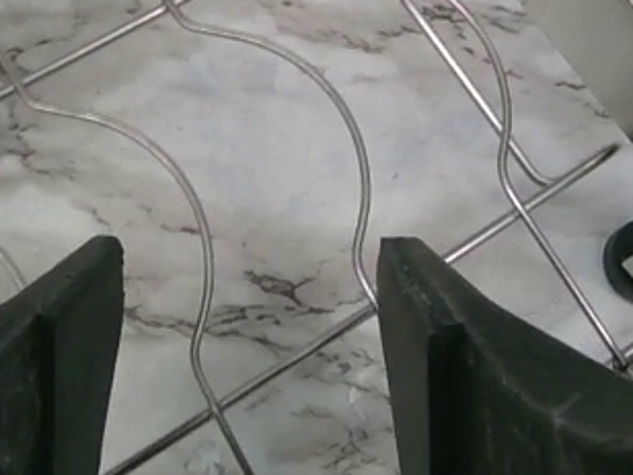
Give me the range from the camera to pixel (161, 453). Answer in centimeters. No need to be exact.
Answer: 21 cm.
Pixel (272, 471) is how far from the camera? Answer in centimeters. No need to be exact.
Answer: 21 cm.
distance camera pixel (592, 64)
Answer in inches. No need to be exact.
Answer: 9 in.
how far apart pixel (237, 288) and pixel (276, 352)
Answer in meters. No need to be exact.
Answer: 0.02 m.
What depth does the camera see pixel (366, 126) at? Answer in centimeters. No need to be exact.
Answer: 22 cm.
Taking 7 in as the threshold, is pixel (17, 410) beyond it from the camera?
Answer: No.
